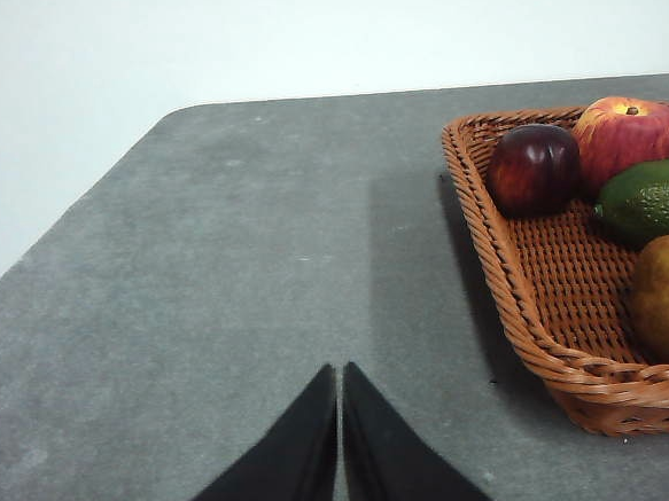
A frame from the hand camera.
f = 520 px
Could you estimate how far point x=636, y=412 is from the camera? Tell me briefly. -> The depth of point x=636, y=412 is 20.5 cm.
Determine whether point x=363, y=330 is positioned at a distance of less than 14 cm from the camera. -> no
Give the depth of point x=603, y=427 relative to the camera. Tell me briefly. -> The range from the camera to point x=603, y=427 is 22.3 cm.
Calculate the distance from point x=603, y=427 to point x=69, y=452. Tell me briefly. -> From point x=603, y=427 to point x=69, y=452 it is 24.3 cm.
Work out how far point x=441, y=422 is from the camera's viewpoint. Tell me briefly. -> Looking through the camera, point x=441, y=422 is about 24.6 cm away.
